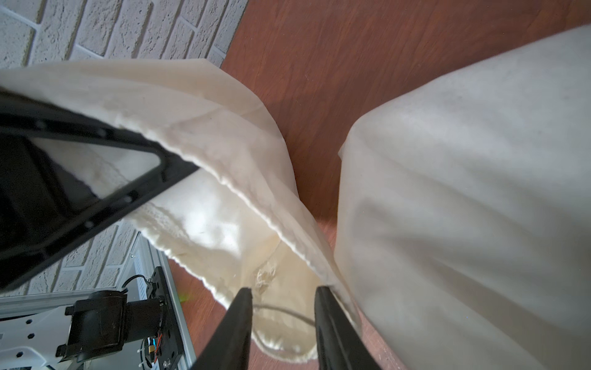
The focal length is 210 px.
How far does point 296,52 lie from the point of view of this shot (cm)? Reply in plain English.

Looking through the camera, point 296,52 is about 34.3 centimeters away.

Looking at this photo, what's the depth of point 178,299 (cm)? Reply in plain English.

The depth of point 178,299 is 40.8 centimeters.

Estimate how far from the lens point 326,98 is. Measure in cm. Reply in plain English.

The distance between the lens and point 326,98 is 27.9 centimeters.

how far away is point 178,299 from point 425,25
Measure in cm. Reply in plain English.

A straight line from point 425,25 to point 178,299 would be 54.8 centimeters long.

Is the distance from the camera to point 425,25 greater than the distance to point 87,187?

yes

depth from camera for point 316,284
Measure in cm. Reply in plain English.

Measured from the camera, point 316,284 is 10.2 centimeters away.

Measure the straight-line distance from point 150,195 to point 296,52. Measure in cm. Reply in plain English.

A straight line from point 150,195 to point 296,52 would be 33.5 centimeters long.

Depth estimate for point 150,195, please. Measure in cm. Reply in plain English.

Relative to the camera, point 150,195 sits at a depth of 8.8 centimeters.

